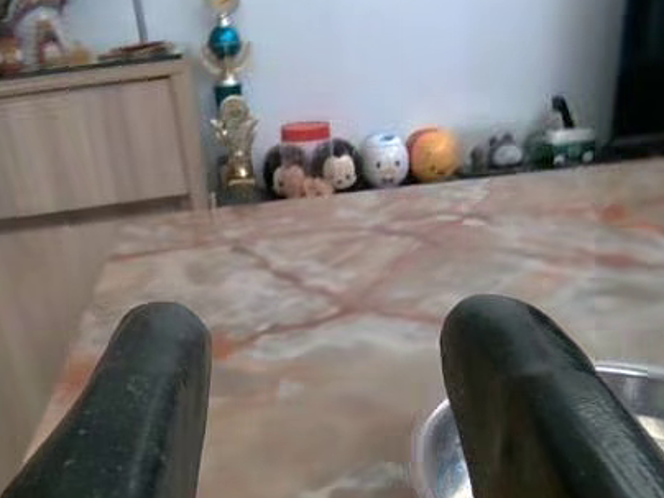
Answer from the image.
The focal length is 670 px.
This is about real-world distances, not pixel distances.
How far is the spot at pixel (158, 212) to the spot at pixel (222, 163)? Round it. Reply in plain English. I'd say 0.50 m.
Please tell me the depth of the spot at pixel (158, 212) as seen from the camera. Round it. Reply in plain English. The spot at pixel (158, 212) sits about 0.89 m away.
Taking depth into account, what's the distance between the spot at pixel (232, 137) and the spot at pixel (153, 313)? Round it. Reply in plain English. roughly 1.27 m
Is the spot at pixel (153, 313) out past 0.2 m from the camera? no
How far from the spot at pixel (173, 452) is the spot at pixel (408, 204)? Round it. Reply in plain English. The distance is about 0.69 m.
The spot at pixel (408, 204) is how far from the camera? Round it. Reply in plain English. That's 0.74 m.
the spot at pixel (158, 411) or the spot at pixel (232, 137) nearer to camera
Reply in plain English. The spot at pixel (158, 411) is in front.
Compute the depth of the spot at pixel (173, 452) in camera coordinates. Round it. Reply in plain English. It's 0.07 m away.
